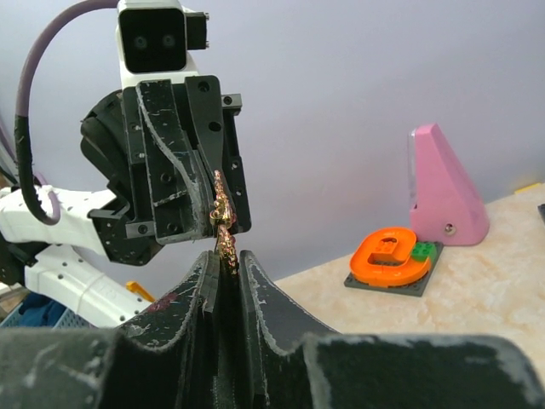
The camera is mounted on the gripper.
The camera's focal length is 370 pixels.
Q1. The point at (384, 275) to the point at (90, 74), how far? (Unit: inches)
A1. Close to 23.9 in.

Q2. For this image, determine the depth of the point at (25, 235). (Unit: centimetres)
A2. Its depth is about 41.7 cm.

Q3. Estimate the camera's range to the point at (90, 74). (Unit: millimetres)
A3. Depth: 626 mm.

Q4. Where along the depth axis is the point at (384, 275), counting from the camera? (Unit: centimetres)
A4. Estimated at 60.6 cm.

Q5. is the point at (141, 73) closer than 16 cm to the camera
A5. no

